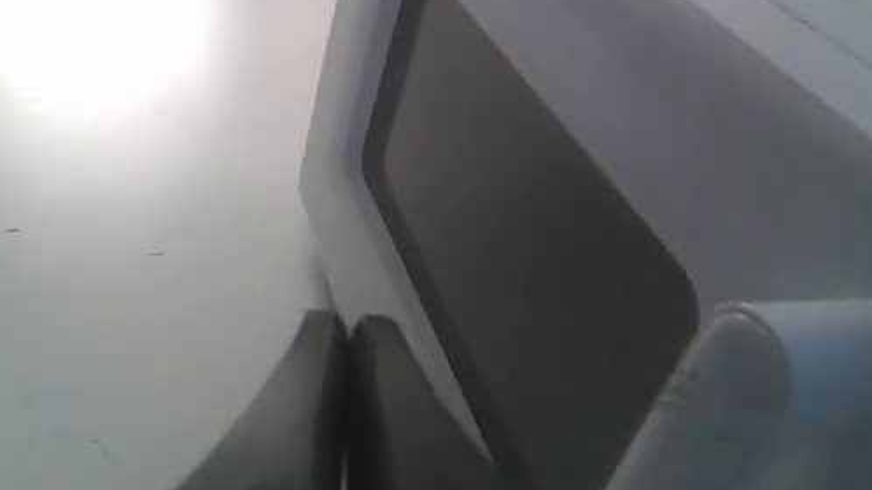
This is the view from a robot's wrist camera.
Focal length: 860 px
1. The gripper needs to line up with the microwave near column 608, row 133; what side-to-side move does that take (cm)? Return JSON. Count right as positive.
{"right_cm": 6.8}
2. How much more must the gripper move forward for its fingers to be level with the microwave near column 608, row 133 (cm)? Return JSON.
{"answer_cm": 11.2}
